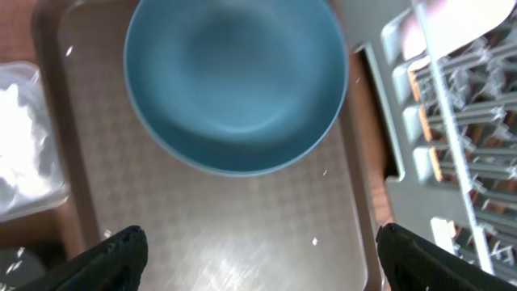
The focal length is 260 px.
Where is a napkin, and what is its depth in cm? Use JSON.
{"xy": [19, 145], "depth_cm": 22.6}
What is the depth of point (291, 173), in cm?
29.2
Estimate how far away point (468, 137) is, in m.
0.319
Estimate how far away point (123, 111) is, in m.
0.267
